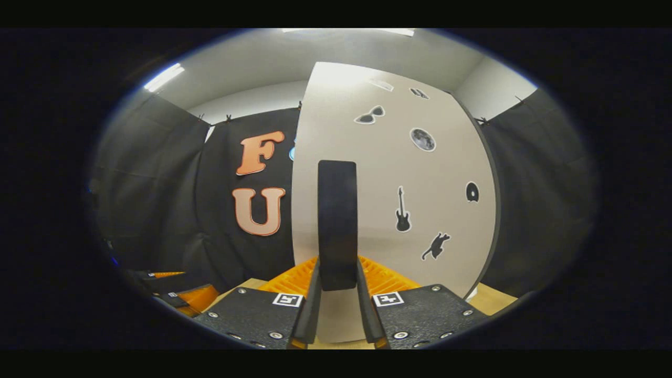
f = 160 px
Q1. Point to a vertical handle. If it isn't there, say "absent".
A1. (337, 209)

